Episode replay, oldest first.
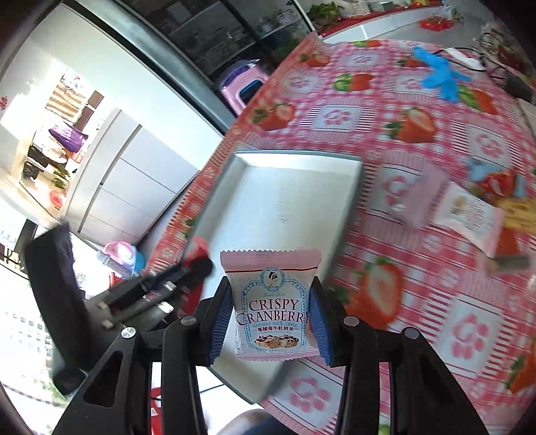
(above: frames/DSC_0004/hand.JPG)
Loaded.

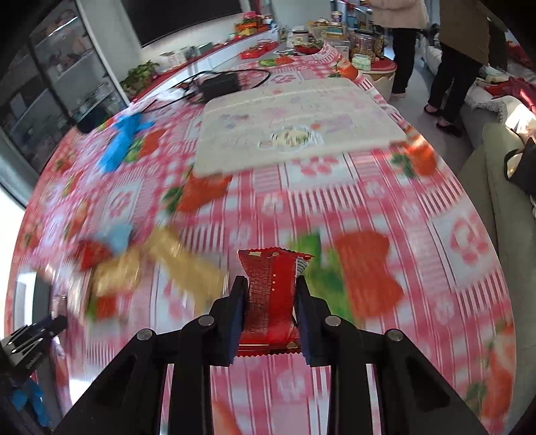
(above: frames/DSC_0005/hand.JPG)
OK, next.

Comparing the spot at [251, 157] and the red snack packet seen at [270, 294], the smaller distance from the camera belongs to the red snack packet seen at [270, 294].
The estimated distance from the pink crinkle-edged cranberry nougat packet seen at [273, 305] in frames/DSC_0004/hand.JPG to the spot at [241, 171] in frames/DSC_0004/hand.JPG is 26.4cm.
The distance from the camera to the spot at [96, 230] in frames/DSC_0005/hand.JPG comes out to 21.1cm.
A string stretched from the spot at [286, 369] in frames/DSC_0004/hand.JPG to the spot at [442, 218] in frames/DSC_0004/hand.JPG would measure 22.9cm.
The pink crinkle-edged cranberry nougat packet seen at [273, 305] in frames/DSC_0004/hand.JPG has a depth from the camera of 11.0cm.
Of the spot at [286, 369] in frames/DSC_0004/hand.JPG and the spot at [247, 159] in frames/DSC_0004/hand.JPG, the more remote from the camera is the spot at [247, 159] in frames/DSC_0004/hand.JPG.
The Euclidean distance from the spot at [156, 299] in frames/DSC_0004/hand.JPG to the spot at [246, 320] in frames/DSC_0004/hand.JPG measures 8.6cm.
